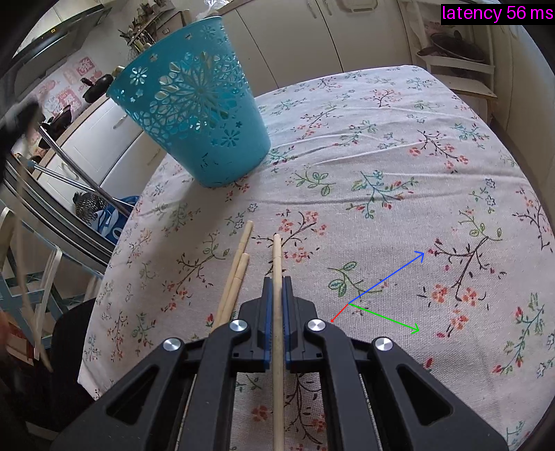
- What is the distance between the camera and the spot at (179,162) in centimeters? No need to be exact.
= 20
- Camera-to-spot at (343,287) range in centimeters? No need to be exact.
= 12
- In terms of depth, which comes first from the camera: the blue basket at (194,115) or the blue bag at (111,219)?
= blue basket
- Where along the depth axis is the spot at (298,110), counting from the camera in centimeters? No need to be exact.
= 26
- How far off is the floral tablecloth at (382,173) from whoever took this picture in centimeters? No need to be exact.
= 15
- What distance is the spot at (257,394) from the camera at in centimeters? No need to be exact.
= 10
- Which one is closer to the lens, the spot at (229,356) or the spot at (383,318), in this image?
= spot at (229,356)
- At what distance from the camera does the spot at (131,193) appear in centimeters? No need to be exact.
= 101
